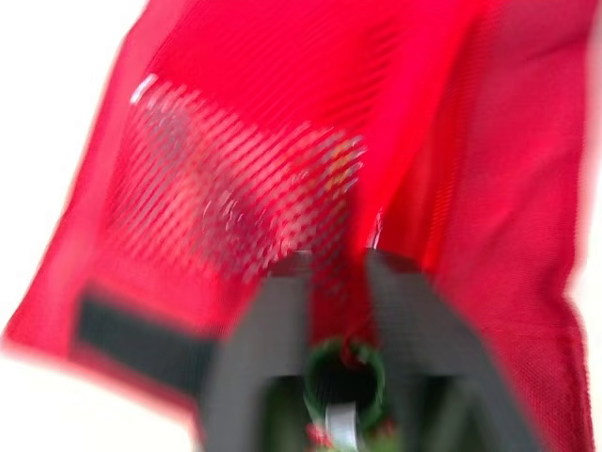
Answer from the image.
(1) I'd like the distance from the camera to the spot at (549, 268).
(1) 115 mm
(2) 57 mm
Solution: 1
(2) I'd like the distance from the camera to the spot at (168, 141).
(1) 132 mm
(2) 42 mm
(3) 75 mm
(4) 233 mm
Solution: 1
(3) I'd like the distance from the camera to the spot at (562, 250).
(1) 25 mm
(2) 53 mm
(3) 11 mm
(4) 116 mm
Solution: 4
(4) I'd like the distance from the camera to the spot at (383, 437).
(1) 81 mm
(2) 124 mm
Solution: 1
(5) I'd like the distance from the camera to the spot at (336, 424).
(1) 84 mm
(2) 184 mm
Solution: 1
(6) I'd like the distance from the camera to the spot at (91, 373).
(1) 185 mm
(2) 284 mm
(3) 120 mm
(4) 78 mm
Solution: 3
